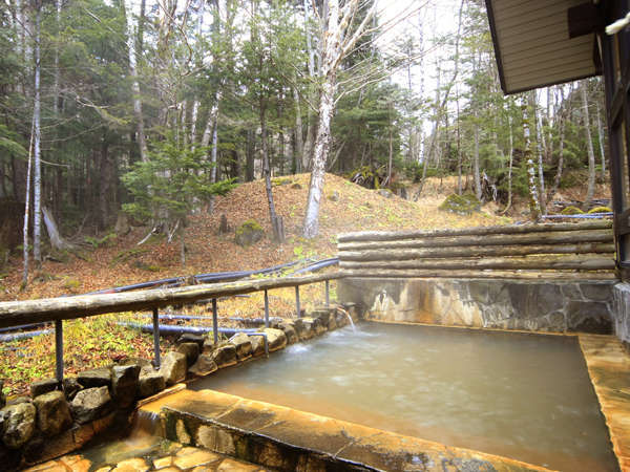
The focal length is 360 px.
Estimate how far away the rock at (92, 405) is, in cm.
257.0
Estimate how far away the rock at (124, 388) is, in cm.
277.0
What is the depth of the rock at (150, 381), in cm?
296.9
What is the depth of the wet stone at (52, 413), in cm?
236.1
